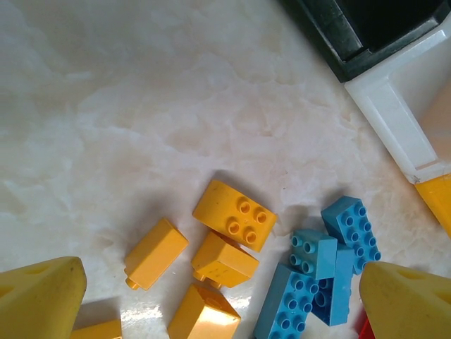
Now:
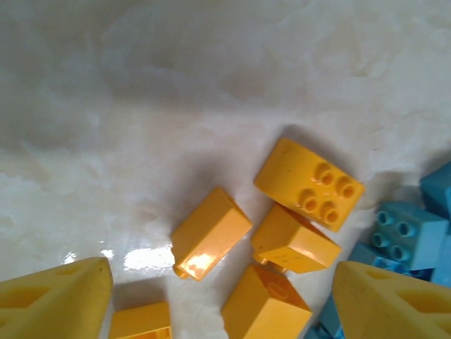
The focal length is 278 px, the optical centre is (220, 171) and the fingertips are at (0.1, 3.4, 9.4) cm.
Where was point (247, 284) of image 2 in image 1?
[189, 300]
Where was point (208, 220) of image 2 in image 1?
[154, 241]
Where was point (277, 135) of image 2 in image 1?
[209, 177]
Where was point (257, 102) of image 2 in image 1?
[193, 154]
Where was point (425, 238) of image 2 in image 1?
[323, 253]
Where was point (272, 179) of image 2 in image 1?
[205, 210]
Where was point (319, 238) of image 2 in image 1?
[241, 253]
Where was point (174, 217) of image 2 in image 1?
[128, 243]
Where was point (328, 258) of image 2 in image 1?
[249, 269]
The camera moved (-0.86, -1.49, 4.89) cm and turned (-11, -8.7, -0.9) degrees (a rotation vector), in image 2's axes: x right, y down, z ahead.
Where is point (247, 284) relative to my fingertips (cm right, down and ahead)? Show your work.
Same point in image 1: (189, 300)
Lens distortion: small
With the camera's turn undone = (189, 300) rotated by (11, 8.7, 0.9) degrees = (231, 239)
Parallax in y = 239 − 284 = -45 px
Pixels from centre = 239 − 171 = 68 px
Depth = (focal length × move down − pixels from centre × move ahead) ÷ parallax = (278 × (-1.49) − 68 × 4.89) ÷ (-45) = (-414.22 − 332.52) ÷ (-45) = -746.74 ÷ (-45) = 16.6 cm
Right of the camera = (x − centre x) × depth ÷ focal length = (247 − 220) × 16.6 ÷ 278 = 1.6 cm
Down from the camera = (y − centre y) × depth ÷ focal length = (284 − 171) × 16.6 ÷ 278 = 6.7 cm
From the fingertips = (right, down, depth) − fingertips = (1.6, 6.7, 16.6) − (0.1, 3.4, 9.4) = (1.5, 3.3, 7.2) cm
Would closing now pinch that exact spot? no
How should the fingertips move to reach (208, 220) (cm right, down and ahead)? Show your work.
Same point in image 1: (154, 241)
Lens distortion: small
With the camera's turn undone = (154, 241) rotated by (11, 8.7, 0.9) degrees = (198, 184)
Parallax in y = 184 − 220 = -36 px
Pixels from centre = 184 − 171 = 13 px
Depth = (focal length × move down − pixels from centre × move ahead) ÷ parallax = (278 × (-1.49) − 13 × 4.89) ÷ (-36) = (-414.22 − 63.57) ÷ (-36) = -477.79 ÷ (-36) = 13.3 cm
Right of the camera = (x − centre x) × depth ÷ focal length = (208 − 220) × 13.3 ÷ 278 = -0.6 cm
Down from the camera = (y − centre y) × depth ÷ focal length = (220 − 171) × 13.3 ÷ 278 = 2.3 cm
From the fingertips = (right, down, depth) − fingertips = (-0.6, 2.3, 13.3) − (0.1, 3.4, 9.4) = (-0.7, -1.1, 3.9) cm
Would closing now pinch that exact spot? no
